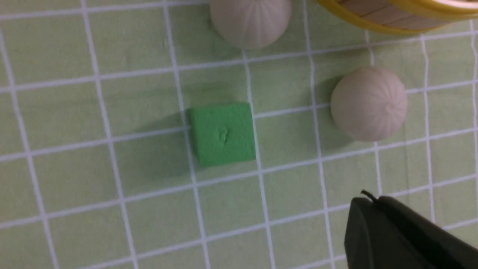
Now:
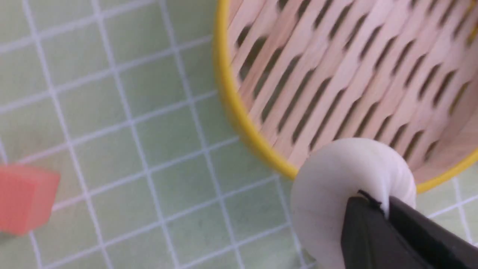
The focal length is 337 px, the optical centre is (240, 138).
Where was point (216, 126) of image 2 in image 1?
out of view
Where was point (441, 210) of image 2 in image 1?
[451, 86]
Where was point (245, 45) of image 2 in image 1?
out of view
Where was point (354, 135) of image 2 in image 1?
out of view
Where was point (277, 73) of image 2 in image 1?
out of view
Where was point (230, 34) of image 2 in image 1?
out of view
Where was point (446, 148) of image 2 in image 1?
out of view
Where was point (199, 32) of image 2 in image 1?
out of view
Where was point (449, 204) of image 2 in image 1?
[460, 82]
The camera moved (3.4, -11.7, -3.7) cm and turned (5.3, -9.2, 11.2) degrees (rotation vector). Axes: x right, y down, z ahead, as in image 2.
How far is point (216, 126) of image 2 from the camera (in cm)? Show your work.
In image 1: out of view, so can't triangulate
Depth by eye ≈ 26.9 cm
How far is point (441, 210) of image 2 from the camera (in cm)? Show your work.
In image 1: (451, 86)
Lens distortion: small
With the camera's turn undone = (451, 86) rotated by (-5.3, 9.2, -11.2) degrees = (517, 63)
Shift in y = 63 - 210 = -147 px
Pixels from centre = 63 - 138 = -75 px
Depth = (focal length · move down - pixels from centre · move ahead) / shift = (337 · (-11.7) - (-75) · (-3.7)) / (-147) = (-3942.9 - 277.5) / (-147) = -4220.4 / (-147) = 28.7 cm
